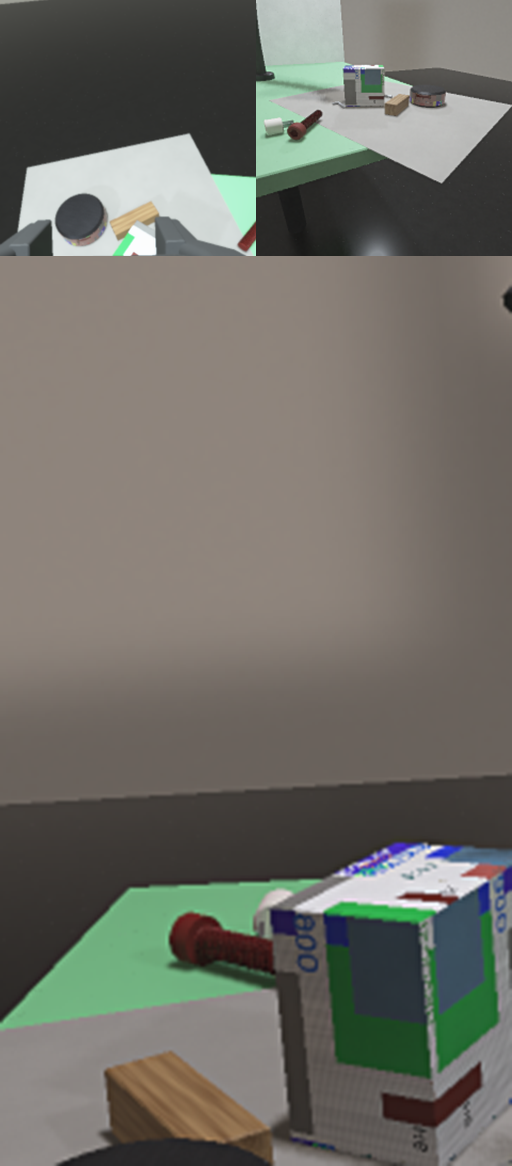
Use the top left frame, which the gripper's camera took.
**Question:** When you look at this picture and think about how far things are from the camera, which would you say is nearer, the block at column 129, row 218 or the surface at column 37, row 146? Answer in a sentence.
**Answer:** In this photo, of the block at column 129, row 218 and the surface at column 37, row 146, the one closer to the camera is the block at column 129, row 218.

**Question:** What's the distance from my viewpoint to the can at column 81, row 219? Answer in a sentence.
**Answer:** The distance from the camera to the can at column 81, row 219 is 0.38 metres.

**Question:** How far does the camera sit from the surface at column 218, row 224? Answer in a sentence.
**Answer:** The scene depth at the surface at column 218, row 224 is 0.38 metres.

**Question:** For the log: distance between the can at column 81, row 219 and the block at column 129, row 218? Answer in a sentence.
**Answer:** Going straight from the can at column 81, row 219 to the block at column 129, row 218 covers 0.08 metres.

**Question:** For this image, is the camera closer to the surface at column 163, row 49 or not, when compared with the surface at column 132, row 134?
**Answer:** No.

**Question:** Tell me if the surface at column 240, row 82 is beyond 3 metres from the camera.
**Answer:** No.

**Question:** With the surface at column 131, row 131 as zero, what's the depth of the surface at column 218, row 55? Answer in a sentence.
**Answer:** Seen from the camera, the surface at column 218, row 55 lies further off than the surface at column 131, row 131 by about 0.63 metres.

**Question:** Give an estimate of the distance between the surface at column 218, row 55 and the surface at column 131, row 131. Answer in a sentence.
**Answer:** The direct distance between the surface at column 218, row 55 and the surface at column 131, row 131 works out to 1.23 metres.

